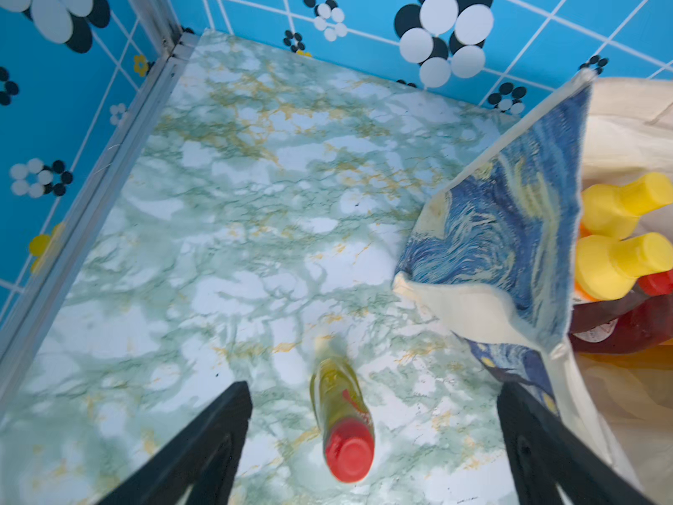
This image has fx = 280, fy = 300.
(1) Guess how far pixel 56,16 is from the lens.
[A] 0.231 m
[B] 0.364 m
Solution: B
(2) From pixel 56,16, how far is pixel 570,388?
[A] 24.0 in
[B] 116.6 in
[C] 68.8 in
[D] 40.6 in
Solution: A
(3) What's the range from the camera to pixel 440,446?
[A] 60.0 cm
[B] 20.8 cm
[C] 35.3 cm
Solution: C
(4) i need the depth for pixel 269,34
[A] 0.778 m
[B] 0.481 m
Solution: B
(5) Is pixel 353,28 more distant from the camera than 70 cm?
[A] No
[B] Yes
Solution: A
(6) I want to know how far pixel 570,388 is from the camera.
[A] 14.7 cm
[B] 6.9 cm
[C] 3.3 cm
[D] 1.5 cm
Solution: A
